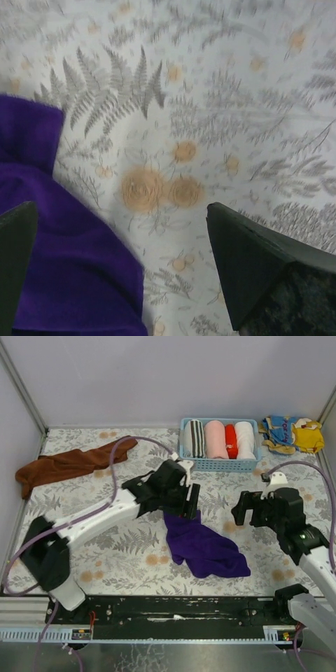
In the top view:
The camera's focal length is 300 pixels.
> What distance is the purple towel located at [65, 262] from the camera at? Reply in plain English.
The purple towel located at [65, 262] is at a depth of 26.0 centimetres.
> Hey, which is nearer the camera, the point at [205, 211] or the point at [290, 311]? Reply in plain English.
Comparing how far the point at [205, 211] and the point at [290, 311] are from the camera, the nearer is the point at [290, 311].
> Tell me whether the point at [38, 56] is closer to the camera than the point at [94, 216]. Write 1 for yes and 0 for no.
0
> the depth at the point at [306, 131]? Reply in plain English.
The point at [306, 131] is at a depth of 29.1 centimetres.
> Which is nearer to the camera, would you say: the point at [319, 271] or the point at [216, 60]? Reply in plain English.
Comparing the point at [319, 271] and the point at [216, 60], the smaller distance from the camera belongs to the point at [319, 271].
